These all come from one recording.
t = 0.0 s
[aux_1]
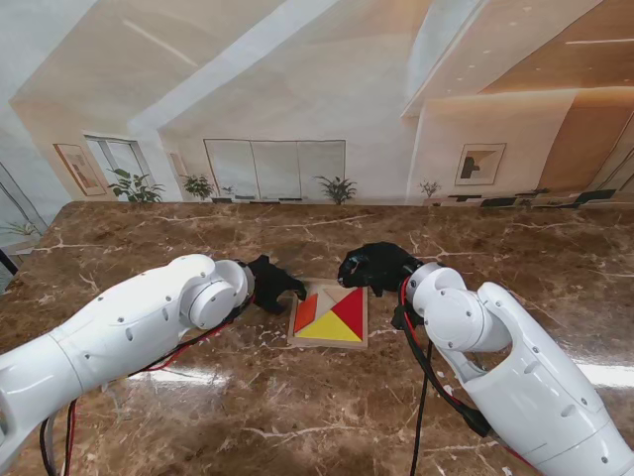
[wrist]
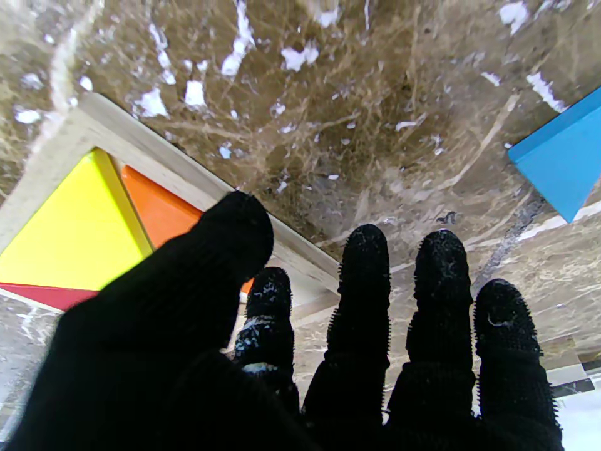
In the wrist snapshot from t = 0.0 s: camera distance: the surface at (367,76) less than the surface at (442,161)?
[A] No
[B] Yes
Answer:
B
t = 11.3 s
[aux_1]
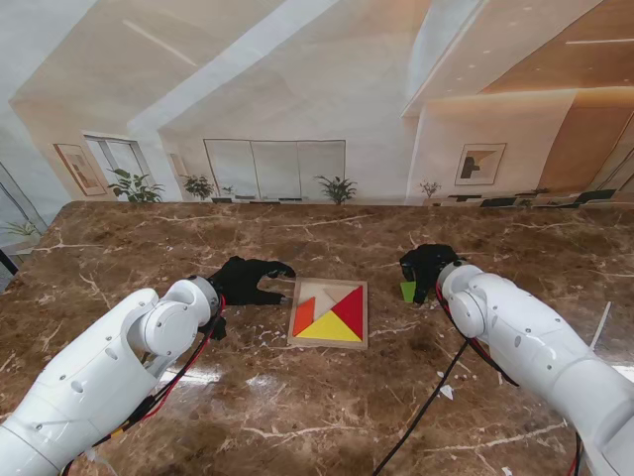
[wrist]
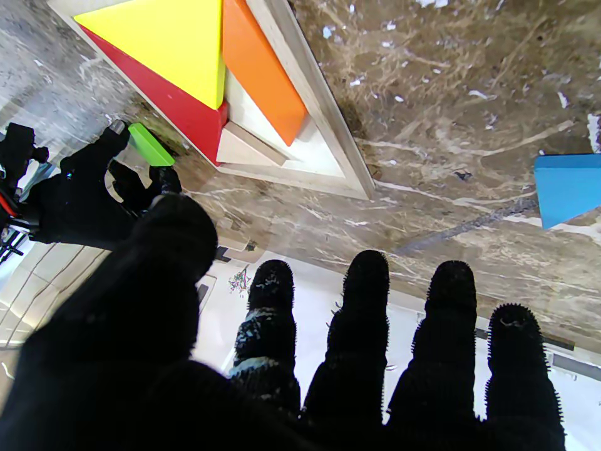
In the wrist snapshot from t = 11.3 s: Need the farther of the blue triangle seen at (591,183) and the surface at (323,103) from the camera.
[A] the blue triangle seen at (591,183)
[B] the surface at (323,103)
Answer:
B
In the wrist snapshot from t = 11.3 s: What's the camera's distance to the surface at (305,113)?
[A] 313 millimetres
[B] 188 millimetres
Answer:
B
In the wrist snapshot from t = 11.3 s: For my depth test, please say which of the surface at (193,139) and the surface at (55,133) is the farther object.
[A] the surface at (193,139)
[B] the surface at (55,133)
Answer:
B
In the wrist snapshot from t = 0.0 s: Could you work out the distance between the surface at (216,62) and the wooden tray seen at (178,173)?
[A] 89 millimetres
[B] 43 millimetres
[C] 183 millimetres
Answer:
B
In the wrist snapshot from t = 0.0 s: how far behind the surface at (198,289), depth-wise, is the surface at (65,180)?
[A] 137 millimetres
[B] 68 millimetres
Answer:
B
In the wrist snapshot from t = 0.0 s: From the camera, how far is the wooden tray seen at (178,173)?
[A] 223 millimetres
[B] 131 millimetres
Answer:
B
